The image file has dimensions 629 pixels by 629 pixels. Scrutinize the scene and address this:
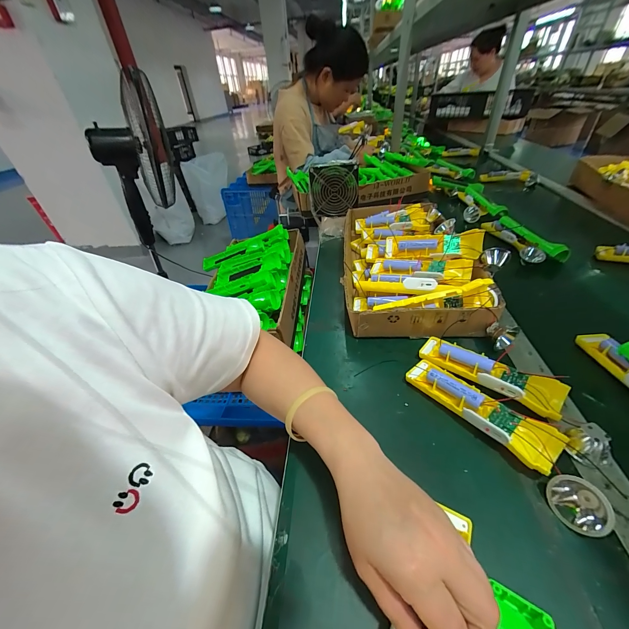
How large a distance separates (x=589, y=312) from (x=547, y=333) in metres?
0.098

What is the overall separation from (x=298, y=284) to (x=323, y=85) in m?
0.862

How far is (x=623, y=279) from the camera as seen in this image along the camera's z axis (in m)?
0.592

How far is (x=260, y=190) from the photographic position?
1788 millimetres

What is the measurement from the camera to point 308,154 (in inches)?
40.72

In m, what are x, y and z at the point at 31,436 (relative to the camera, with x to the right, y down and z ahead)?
(-0.141, 0.061, 0.140)

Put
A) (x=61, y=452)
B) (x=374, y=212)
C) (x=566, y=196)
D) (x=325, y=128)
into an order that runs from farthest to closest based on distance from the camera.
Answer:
(x=325, y=128) → (x=566, y=196) → (x=374, y=212) → (x=61, y=452)

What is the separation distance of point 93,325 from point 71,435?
0.063 metres

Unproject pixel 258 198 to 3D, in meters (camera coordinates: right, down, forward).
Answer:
(-0.363, -0.753, 1.832)

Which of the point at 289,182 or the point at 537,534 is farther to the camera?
the point at 289,182

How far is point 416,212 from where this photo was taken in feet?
2.142

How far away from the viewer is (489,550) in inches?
9.54

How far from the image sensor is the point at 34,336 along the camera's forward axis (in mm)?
152

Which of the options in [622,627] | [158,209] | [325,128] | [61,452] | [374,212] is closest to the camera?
[61,452]

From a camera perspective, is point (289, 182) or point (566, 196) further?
point (289, 182)

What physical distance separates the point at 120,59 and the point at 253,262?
236.2 centimetres

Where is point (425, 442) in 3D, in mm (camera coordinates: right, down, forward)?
(125, 145, 317)

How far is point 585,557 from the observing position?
0.766ft

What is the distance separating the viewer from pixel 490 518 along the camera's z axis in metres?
0.258

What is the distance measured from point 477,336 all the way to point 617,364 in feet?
0.524

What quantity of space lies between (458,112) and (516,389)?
210.7 cm

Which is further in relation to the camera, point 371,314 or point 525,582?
point 371,314

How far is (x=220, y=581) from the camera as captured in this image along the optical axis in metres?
0.195
